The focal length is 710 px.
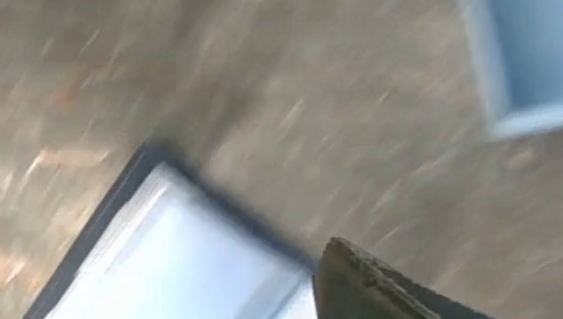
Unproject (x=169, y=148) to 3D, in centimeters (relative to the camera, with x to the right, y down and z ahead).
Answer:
(-4.7, -0.5, 29.1)

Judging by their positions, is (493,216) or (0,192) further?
(0,192)

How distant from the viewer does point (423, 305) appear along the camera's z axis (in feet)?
0.360

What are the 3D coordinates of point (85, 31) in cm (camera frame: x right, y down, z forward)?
(-8.4, -5.5, 29.7)

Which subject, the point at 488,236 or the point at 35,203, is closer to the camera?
the point at 488,236

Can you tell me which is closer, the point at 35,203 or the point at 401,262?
the point at 401,262

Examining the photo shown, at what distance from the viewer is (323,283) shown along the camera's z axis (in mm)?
149

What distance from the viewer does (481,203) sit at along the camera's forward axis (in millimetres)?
275

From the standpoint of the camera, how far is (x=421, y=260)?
10.92 inches

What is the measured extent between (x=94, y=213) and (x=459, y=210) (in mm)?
143

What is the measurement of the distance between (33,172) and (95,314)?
6.9cm

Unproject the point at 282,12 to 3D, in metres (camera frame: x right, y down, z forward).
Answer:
(-0.001, -0.058, 0.286)

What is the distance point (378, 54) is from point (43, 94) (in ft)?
0.462

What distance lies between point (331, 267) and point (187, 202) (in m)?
0.143

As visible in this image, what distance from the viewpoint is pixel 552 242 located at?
27.2 cm

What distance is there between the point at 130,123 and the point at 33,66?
2.09 inches

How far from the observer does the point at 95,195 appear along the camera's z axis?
29.5cm

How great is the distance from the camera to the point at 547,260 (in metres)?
0.272

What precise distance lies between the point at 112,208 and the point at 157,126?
0.130ft

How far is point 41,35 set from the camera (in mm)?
300

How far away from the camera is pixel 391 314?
11.1 cm
